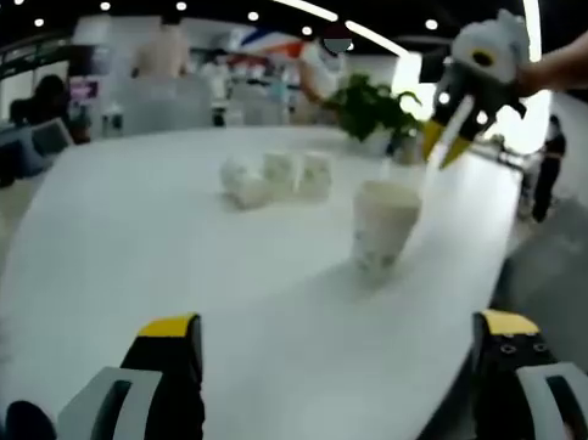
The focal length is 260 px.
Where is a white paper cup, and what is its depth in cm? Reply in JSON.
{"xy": [386, 208], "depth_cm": 24.3}
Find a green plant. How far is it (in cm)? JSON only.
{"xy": [365, 107], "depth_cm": 83.3}
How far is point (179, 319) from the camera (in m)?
0.09
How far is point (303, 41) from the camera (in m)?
5.12
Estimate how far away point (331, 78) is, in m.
1.60
